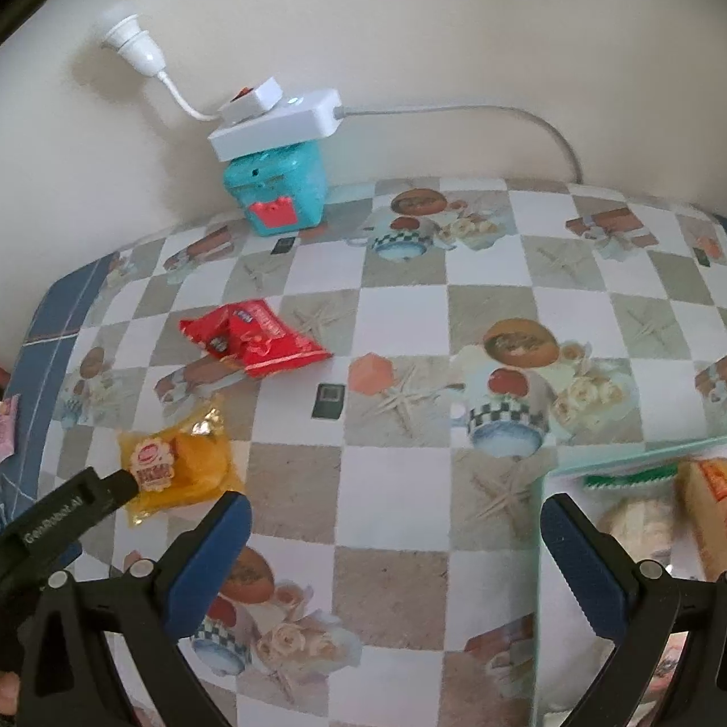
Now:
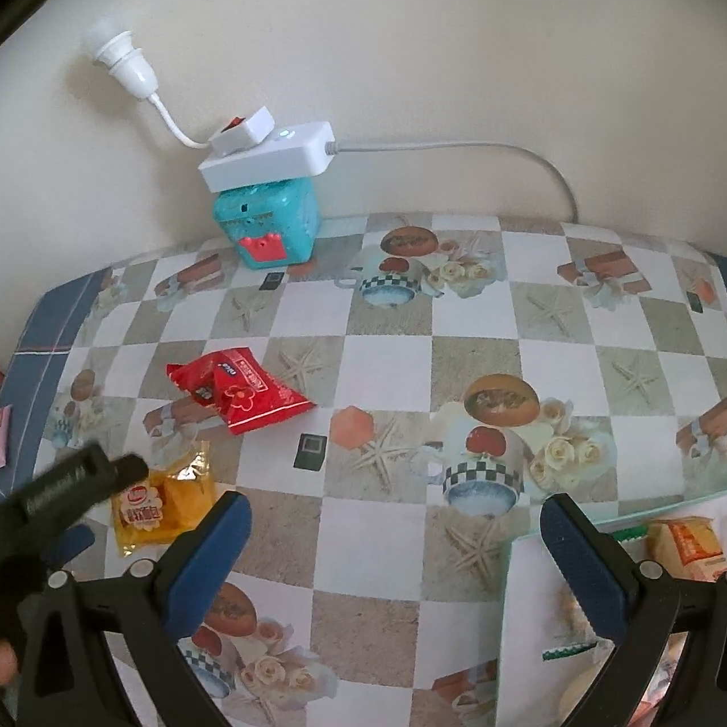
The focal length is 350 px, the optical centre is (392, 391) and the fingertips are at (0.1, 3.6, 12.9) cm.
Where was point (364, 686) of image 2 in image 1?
[391, 652]
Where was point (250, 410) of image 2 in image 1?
[267, 354]
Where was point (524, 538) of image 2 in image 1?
[556, 474]
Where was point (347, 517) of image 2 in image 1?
[370, 465]
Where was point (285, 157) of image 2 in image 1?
[295, 121]
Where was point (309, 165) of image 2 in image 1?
[319, 127]
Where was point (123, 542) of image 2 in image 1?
[133, 510]
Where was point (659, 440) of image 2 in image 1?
[678, 383]
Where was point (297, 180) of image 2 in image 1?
[307, 143]
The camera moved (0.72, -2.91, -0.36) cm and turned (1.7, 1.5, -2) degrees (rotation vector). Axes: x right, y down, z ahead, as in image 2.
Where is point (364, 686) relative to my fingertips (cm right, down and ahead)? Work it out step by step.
Same point in image 1: (391, 652)
Lens distortion: too large to triangulate
Depth ~ 15.6 cm
Right of the camera ~ -1.7 cm
Down from the camera ~ 18.0 cm
From the fingertips = (right, down, depth) - fingertips = (-1.7, 18.0, 15.6) - (0.1, 3.6, 12.9) = (-1.8, 14.4, 2.7) cm
Would the fingertips close on that exact spot? no
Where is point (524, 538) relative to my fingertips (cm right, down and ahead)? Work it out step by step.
Same point in image 1: (556, 474)
Lens distortion: too large to triangulate
Depth ~ 17.5 cm
Right of the camera ~ 7.4 cm
Down from the camera ~ 8.3 cm
From the fingertips = (right, down, depth) - fingertips = (7.4, 8.3, 17.5) - (0.1, 3.6, 12.9) = (7.3, 4.7, 4.6) cm
Would the fingertips close on that exact spot? no
